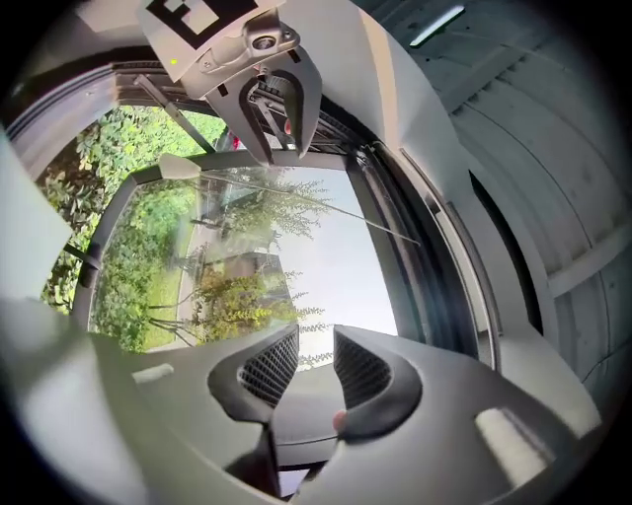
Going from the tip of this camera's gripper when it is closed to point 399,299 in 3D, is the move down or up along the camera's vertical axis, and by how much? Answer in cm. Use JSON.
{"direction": "down", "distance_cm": 3.7}

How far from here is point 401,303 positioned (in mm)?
254

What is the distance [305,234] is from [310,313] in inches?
6.29

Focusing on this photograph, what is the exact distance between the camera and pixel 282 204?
13.60 inches

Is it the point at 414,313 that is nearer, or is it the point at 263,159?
the point at 263,159

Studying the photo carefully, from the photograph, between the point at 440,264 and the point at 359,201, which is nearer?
the point at 440,264

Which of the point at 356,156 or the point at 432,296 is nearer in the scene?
the point at 432,296

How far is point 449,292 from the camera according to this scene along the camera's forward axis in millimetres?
198

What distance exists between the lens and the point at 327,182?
1.302ft

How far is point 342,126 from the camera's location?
32.3 cm

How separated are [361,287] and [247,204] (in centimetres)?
31.7

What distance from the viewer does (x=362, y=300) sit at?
0.269 m

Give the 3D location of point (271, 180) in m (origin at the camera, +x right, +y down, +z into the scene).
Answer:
(-0.120, -0.197, 0.374)

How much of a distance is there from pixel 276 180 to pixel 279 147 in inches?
4.29

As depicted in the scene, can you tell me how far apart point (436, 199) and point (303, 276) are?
39.2 cm

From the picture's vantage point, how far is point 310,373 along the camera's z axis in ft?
0.661

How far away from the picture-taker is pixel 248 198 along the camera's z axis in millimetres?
341

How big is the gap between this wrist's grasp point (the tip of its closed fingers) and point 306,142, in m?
0.174

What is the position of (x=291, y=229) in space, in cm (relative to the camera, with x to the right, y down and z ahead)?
(-5.0, -5.0, 31.8)

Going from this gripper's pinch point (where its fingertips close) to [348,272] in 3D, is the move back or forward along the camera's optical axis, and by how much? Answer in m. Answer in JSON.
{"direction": "forward", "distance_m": 0.183}

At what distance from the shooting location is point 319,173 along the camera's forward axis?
0.413 metres

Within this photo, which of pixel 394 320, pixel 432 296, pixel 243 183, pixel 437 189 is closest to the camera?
pixel 432 296

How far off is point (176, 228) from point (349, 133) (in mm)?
499

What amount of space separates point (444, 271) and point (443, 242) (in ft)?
0.190

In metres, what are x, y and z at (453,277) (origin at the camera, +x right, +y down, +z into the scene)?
(0.240, 0.044, 0.203)

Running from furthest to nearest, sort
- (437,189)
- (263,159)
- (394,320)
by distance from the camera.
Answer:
1. (437,189)
2. (394,320)
3. (263,159)

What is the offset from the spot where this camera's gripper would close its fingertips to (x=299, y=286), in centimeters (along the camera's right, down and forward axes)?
(-2.1, 0.8, 15.7)
